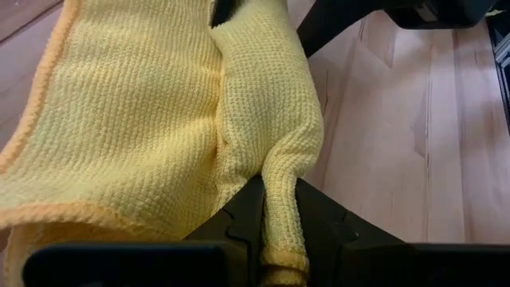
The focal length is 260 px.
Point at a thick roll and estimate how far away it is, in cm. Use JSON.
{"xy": [263, 96], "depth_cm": 10.5}
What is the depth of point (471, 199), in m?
0.17
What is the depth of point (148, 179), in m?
0.08
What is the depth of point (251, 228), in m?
0.07
